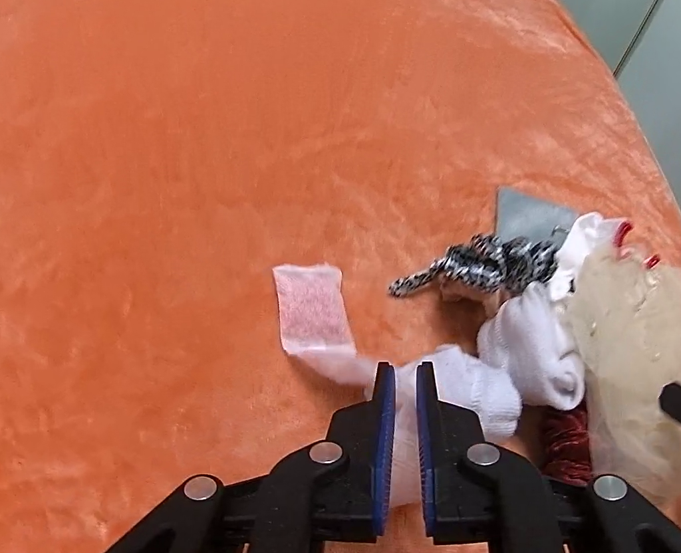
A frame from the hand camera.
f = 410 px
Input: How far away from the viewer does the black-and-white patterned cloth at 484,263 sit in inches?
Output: about 7.9 in
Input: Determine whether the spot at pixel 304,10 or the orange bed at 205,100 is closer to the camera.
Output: the orange bed at 205,100
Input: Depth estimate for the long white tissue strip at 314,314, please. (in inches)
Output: about 8.8 in
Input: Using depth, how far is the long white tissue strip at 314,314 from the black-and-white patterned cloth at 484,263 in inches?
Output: about 3.7 in
